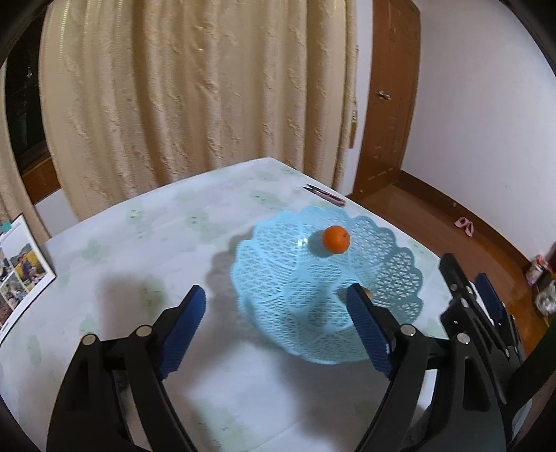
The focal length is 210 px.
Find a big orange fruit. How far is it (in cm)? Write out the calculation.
Pixel: (334, 236)
Edge pixels: (321, 239), (350, 239)
Apparent span = 350 − 321 = 29 px
True span ≈ 3.9 cm
Distance = focal length × true span ÷ apparent span = 210 × 3.9 ÷ 29 = 28.2 cm
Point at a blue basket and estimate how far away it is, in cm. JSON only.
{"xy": [290, 286], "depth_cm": 26.0}
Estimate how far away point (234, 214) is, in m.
0.377
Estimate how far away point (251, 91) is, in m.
0.648
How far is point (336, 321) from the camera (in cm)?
21.9
